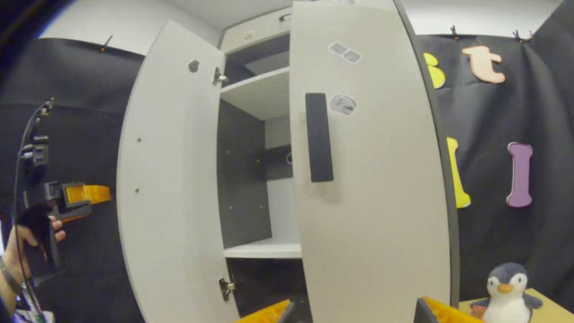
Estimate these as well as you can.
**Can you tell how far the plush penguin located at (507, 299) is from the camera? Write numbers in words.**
Thirty-one centimetres

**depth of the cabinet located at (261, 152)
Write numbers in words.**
Eighty-three centimetres

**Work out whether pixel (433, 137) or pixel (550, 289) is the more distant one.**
Pixel (550, 289)

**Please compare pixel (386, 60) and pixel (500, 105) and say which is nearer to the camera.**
Pixel (386, 60)

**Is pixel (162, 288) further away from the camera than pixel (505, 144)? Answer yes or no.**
No

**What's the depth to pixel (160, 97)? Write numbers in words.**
Forty-five centimetres

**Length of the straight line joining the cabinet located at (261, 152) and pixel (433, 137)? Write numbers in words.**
Fifty-six centimetres

